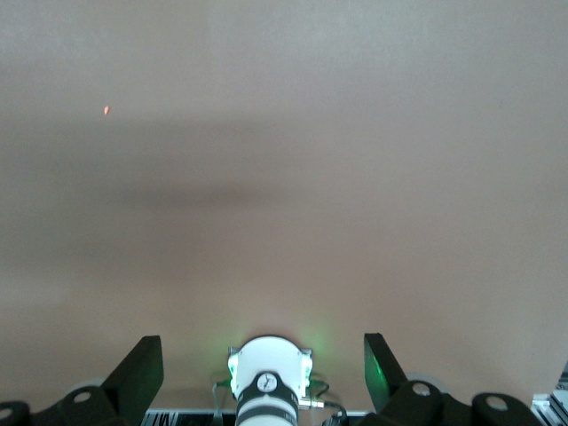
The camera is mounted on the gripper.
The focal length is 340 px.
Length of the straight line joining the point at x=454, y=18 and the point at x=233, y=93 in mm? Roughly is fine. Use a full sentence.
The vector from the point at x=454, y=18 to the point at x=233, y=93 has a length of 358 millimetres.
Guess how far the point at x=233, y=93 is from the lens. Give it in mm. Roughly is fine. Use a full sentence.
The range from the camera to the point at x=233, y=93 is 562 millimetres.
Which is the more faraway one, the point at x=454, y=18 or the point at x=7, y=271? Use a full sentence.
As for the point at x=454, y=18 and the point at x=7, y=271, the farther away is the point at x=7, y=271.
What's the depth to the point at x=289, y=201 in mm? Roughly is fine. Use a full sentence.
The camera sees the point at x=289, y=201 at a depth of 634 millimetres.
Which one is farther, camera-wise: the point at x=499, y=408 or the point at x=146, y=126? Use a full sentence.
From the camera's viewpoint, the farther of the point at x=499, y=408 and the point at x=146, y=126 is the point at x=146, y=126.
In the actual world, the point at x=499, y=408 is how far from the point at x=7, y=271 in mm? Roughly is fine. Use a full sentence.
The estimated distance from the point at x=7, y=271 to the point at x=499, y=408 is 884 millimetres.
